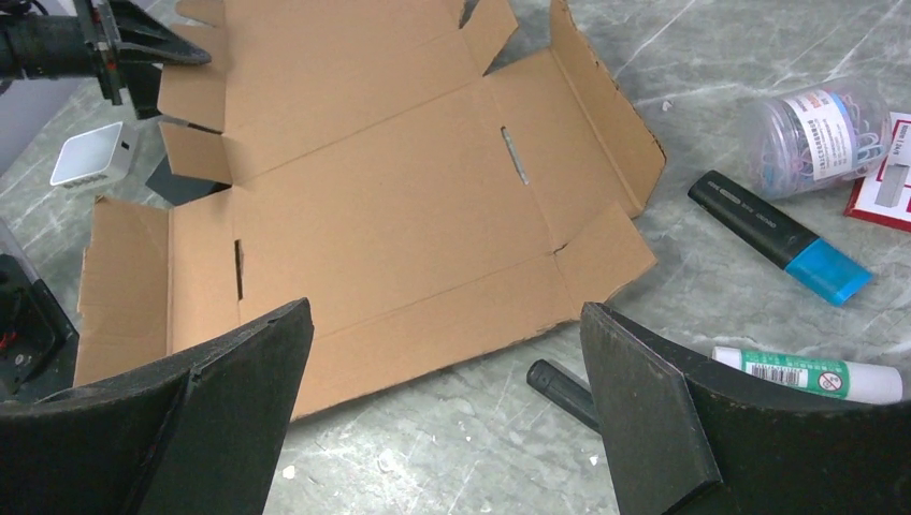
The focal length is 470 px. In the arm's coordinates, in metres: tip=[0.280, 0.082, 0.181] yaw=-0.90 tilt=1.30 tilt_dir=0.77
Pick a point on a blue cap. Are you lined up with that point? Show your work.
Blue cap: at (824, 268)
Spot straight below the gripper: (544, 384)
Offset right in the picture ≈ 0.161 m
Offset up in the picture ≈ 0.053 m
Picture right, in the arm's axes = (cos(yaw), sin(yaw)) = (cos(-0.90), sin(-0.90)) = (0.622, -0.783)
Picture up, in the arm's axes = (-sin(yaw), cos(yaw)) = (0.783, 0.622)
Move = offset right × picture right + offset up × picture up = 0.161 × (0.622, -0.783) + 0.053 × (0.783, 0.622) = (0.142, -0.093) m
Target = tip + move = (0.280, 0.082) + (0.142, -0.093) = (0.422, -0.011) m
Distance to move = √(0.142² + (-0.093)²) = 0.170 m
Lined up (within 0.02 m)? 0.170 ≥ 0.02, so no
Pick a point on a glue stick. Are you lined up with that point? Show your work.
Glue stick: at (842, 380)
Spot straight below the gripper: (544, 384)
Offset right in the picture ≈ 0.153 m
Offset up in the picture ≈ -0.007 m
Picture right, in the arm's axes = (cos(yaw), sin(yaw)) = (cos(-0.90), sin(-0.90)) = (0.622, -0.783)
Picture up, in the arm's axes = (-sin(yaw), cos(yaw)) = (0.783, 0.622)
Move = offset right × picture right + offset up × picture up = 0.153 × (0.622, -0.783) + (-0.007) × (0.783, 0.622) = (0.090, -0.124) m
Target = tip + move = (0.280, 0.082) + (0.090, -0.124) = (0.370, -0.042) m
Distance to move = √(0.090² + (-0.124)²) = 0.153 m
Lined up (within 0.02 m)? 0.153 ≥ 0.02, so no
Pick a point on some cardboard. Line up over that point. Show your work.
Cardboard: at (447, 236)
Spot straight below the gripper: (544, 384)
Offset right in the picture ≈ -0.070 m
Offset up in the picture ≈ 0.118 m
Picture right, in the arm's axes = (cos(yaw), sin(yaw)) = (cos(-0.90), sin(-0.90)) = (0.622, -0.783)
Picture up, in the arm's axes = (-sin(yaw), cos(yaw)) = (0.783, 0.622)
Move = offset right × picture right + offset up × picture up = -0.070 × (0.622, -0.783) + 0.118 × (0.783, 0.622) = (0.049, 0.128) m
Target = tip + move = (0.280, 0.082) + (0.049, 0.128) = (0.329, 0.210) m
Distance to move = √(0.049² + 0.128²) = 0.137 m
Lined up to begin with (within 0.02 m)? 0.137 ≥ 0.02, so no
